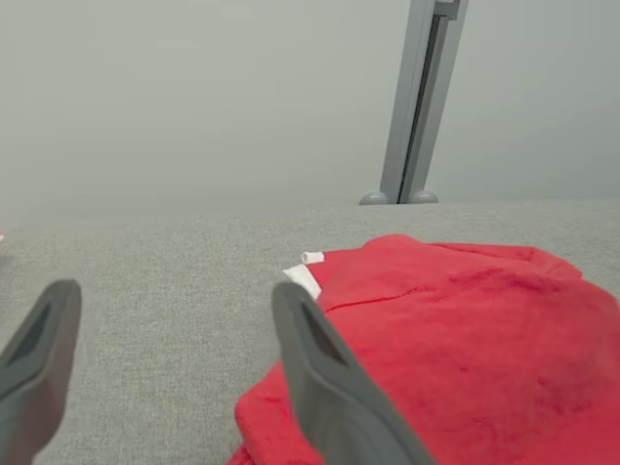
* **pixel x=88, y=36 distance to camera:** 23.5 inches.
* **depth of pixel x=224, y=135:** 27.1 inches.
* **line length pixel x=235, y=271 to pixel x=476, y=174:** 21.1 inches.
* **pixel x=618, y=61 distance from viewpoint:** 28.6 inches.
* **more distant of pixel x=225, y=266 / pixel x=412, y=92:** Pixel x=412, y=92.
* **measured depth of pixel x=476, y=174:** 30.8 inches.
* **measured depth of pixel x=235, y=271:** 13.1 inches.
